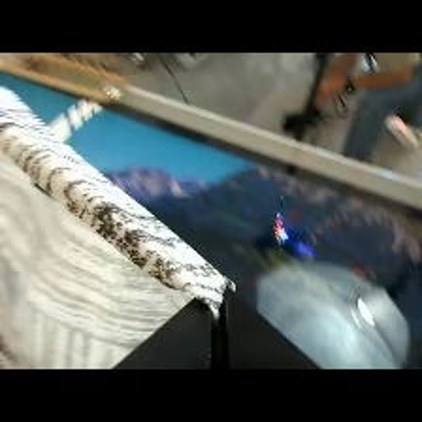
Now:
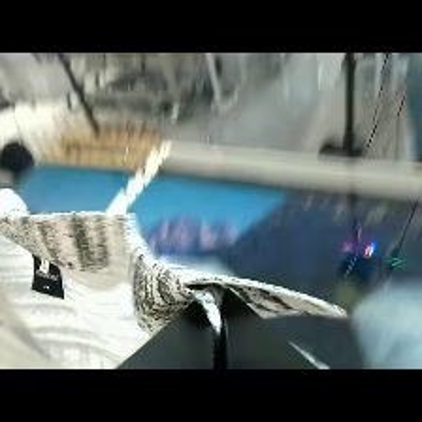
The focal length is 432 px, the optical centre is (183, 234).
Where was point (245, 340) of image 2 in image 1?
on the gripper
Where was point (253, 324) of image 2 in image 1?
on the gripper
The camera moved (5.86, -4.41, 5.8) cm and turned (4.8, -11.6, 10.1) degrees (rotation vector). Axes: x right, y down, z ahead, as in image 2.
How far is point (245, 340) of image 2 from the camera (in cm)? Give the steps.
Match in image 1: it moves with the camera, so can't triangulate
Depth ≈ 11.9 cm
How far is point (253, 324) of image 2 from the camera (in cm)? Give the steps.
Match in image 1: it moves with the camera, so can't triangulate
Depth ≈ 12.8 cm
